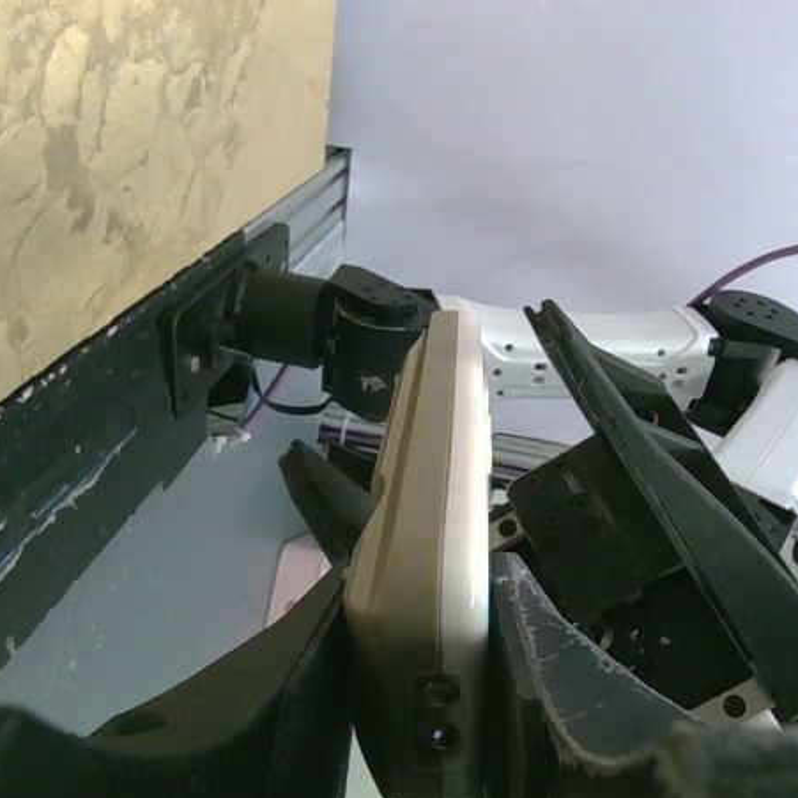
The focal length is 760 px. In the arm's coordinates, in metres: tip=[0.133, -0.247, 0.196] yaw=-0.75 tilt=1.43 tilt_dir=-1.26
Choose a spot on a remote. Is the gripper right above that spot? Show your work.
Remote: pixel (427, 531)
Where the gripper would land: left of the image
Offset right in the image: about 0.001 m
Offset up in the image: about 0.043 m
Image right, in the arm's axes = (cos(yaw), sin(yaw)) = (cos(-0.75), sin(-0.75)) = (0.732, -0.682)
Image up, in the arm's axes = (-sin(yaw), cos(yaw)) = (0.682, 0.732)
Move = offset right * image right + offset up * image up = 0.001 * (0.732, -0.682) + 0.043 * (0.682, 0.732) = (0.030, 0.031) m
Target = tip + move = (0.133, -0.247) + (0.030, 0.031) = (0.163, -0.216) m
Length of the move = sqrt(0.030^2 + 0.031^2) = 0.043 m
Lined up (within 0.02 m)? 0.043 >= 0.02, so no
